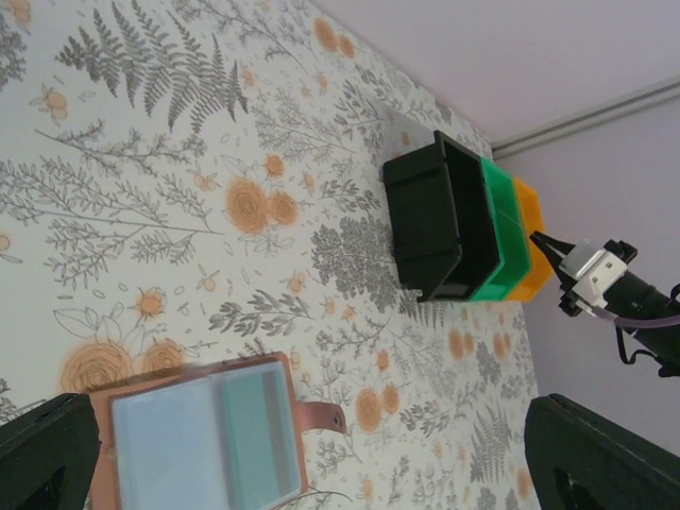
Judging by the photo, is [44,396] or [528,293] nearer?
[44,396]

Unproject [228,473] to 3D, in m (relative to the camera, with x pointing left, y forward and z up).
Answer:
(0.070, 0.285, -0.138)

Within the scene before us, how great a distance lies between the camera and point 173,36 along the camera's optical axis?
342 mm

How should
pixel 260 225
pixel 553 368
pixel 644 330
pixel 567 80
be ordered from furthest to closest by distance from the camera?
1. pixel 553 368
2. pixel 567 80
3. pixel 644 330
4. pixel 260 225

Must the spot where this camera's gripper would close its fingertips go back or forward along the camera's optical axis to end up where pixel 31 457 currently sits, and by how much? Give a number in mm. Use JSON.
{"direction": "back", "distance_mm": 25}

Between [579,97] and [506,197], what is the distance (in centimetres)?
28.2

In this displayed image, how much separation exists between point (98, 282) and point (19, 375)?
6.4 cm

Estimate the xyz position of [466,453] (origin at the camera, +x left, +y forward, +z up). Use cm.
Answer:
(-15.2, 56.7, -23.9)

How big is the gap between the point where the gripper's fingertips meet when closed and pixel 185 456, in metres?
0.209

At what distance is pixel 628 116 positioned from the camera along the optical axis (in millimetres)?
842

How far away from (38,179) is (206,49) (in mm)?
187

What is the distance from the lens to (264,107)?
40.8cm

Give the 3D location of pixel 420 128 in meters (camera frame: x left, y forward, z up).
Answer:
(-0.113, 0.668, 0.182)

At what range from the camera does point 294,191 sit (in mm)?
417

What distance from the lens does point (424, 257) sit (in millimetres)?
505

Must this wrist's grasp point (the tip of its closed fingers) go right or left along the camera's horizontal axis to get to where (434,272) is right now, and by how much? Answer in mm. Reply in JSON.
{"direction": "right", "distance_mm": 104}

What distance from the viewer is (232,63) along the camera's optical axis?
387 mm

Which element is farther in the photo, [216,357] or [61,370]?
[216,357]

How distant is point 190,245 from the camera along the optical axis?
0.314 meters

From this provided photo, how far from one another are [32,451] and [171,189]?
262 millimetres

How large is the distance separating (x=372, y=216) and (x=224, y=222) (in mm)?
211

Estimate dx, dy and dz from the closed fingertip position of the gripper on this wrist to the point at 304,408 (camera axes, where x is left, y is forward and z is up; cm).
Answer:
(2.3, 26.6, -8.7)

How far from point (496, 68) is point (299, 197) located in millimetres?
444

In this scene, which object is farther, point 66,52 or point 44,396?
point 66,52

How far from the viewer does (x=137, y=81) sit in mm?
308

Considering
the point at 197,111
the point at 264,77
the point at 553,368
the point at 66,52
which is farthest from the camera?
the point at 553,368

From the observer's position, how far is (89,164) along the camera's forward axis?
0.881 feet
